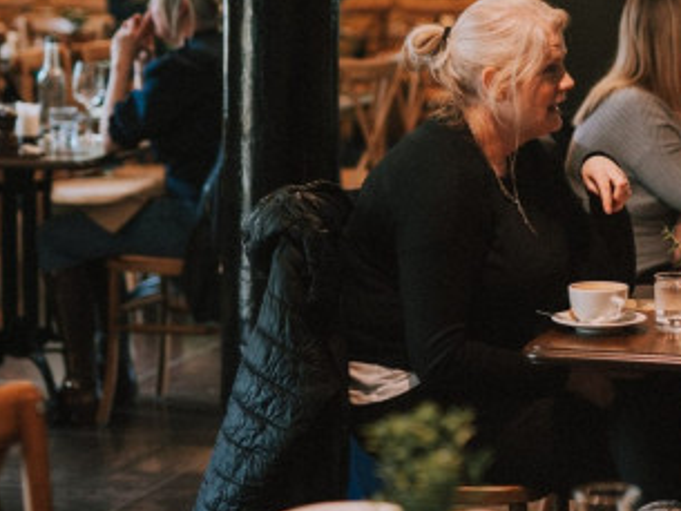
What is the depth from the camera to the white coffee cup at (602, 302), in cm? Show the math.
Opposite edges: (568, 299), (628, 299)
Actual span across the view ≈ 10.1 cm
Apparent span = 628 − 568 = 60 px
Focal length ≈ 2070 px
Distance = focal length × actual span ÷ apparent span = 2070 × 10.1 ÷ 60 = 348.4 cm
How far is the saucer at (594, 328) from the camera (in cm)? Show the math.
Opposite edges: (552, 323), (647, 320)
Actual span across the view ≈ 16.0 cm
Apparent span = √((647 − 552)² + (323 − 320)²) = 95 px
Distance = focal length × actual span ÷ apparent span = 2070 × 16.0 ÷ 95 = 348.6 cm
